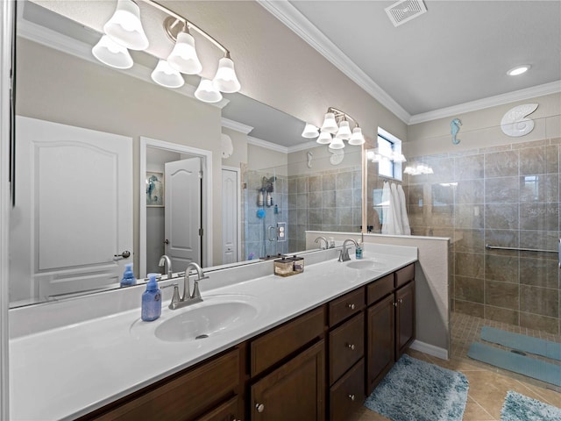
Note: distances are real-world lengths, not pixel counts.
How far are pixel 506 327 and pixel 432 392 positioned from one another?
1474mm

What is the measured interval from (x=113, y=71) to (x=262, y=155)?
2.96 ft

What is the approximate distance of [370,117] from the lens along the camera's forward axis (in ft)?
9.17

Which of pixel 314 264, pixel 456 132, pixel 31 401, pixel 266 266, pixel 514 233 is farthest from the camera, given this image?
pixel 456 132

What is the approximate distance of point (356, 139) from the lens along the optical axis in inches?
98.0

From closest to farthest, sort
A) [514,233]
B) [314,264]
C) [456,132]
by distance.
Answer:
[314,264] → [514,233] → [456,132]

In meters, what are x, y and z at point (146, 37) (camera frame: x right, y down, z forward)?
(-0.60, -0.78, 1.16)

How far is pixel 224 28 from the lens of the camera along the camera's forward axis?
1466mm

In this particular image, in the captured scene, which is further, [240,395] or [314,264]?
[314,264]

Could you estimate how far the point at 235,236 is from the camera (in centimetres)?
152

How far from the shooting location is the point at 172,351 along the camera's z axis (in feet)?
2.46

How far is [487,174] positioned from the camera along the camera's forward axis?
2.68 metres

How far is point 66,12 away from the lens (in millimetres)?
969

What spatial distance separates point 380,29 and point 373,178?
132 cm

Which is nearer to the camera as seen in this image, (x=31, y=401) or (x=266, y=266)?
(x=31, y=401)

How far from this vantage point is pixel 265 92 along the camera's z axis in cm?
172

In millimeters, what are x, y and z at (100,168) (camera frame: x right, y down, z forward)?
(-709, -164, 1020)

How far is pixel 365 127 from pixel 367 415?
2436mm

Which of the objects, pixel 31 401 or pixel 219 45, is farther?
pixel 219 45

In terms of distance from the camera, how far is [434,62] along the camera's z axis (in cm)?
235

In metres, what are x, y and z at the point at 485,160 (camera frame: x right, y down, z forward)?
(2.16, -0.53, 2.73)

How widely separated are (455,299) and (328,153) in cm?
226

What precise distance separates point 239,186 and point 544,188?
272 cm
